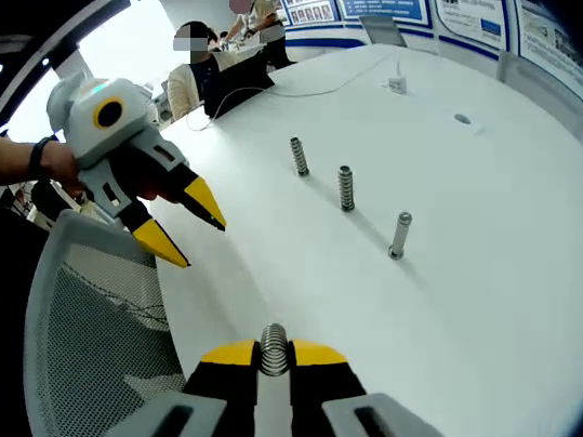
**Tell me the distance from the viewpoint to the spot at [283, 325]. (in cm) Format: JSON**
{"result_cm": 19.3}

**Calculate the distance from the spot at [283, 325] to the bare pin near [400, 236]. (in cm) Format: JSON**
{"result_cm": 13.1}

**What's the z-distance of the spot at [399, 83] from the camera? (in cm) Format: JSON**
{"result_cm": 39.8}

**Checking: how far is the bare pin near [400, 236] from my camera right now? (in cm) Format: JSON**
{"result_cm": 18.1}

**Could you work out the distance between the spot at [93, 134] and the spot at [177, 93]? (in cm) Format: JSON**
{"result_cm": 105.6}

**If you measured straight from the spot at [411, 180] to the spot at [266, 287] with a ruler, what would you get? (in cm) Format: JSON**
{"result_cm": 22.1}

